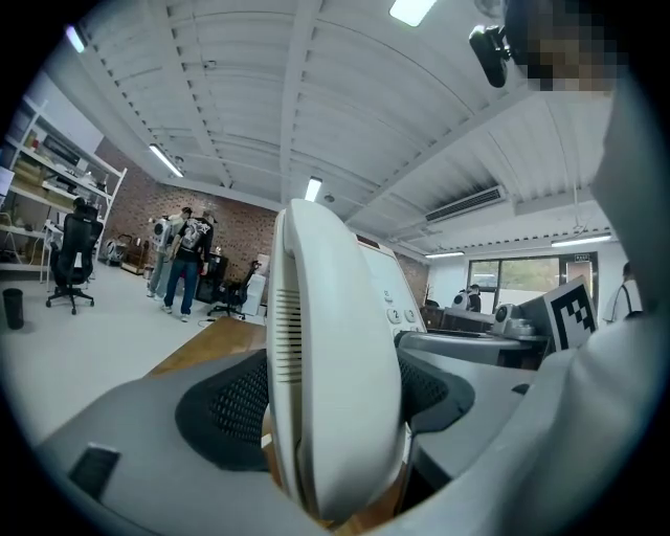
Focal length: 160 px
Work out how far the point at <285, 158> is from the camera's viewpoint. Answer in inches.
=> 82.5
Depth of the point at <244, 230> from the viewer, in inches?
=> 130.0
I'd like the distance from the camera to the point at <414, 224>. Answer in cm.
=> 333.5
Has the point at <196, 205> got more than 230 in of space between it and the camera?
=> No
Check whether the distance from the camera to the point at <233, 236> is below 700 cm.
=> Yes
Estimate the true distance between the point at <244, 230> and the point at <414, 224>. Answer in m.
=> 3.894
